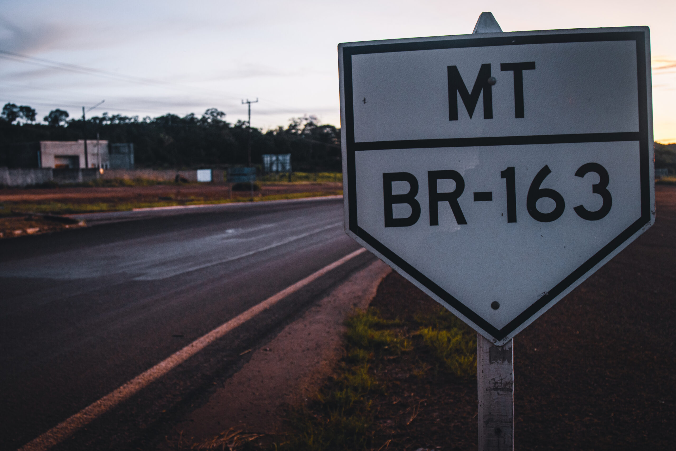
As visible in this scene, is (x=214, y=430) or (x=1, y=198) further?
(x=1, y=198)

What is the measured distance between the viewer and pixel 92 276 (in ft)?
27.2

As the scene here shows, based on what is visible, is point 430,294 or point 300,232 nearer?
point 430,294

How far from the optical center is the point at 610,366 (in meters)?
3.94

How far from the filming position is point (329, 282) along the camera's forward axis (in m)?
7.87

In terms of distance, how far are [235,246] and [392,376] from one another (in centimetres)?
810

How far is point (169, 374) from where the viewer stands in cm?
434

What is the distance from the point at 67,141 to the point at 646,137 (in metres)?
87.3

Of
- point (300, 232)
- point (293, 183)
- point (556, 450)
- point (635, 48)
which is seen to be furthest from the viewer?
point (293, 183)

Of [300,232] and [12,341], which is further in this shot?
[300,232]

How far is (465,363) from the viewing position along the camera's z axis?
399 cm

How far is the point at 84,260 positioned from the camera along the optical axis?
9680 millimetres

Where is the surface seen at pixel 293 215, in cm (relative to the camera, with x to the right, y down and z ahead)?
(-177, -39, 1962)

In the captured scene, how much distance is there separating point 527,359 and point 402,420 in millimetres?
1445

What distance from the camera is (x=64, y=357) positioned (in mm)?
4727

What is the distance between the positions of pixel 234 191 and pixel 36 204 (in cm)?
1778

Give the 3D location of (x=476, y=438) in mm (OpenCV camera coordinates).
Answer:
(823, 1268, 2959)

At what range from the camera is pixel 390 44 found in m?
1.36

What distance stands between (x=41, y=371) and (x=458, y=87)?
456 centimetres

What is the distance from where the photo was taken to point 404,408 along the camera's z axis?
347 centimetres

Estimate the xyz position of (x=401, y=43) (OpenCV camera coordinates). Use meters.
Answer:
(0.17, -0.50, 1.36)

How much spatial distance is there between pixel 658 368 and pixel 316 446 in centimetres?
278

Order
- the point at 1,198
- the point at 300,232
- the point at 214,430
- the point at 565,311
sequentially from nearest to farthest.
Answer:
the point at 214,430, the point at 565,311, the point at 300,232, the point at 1,198
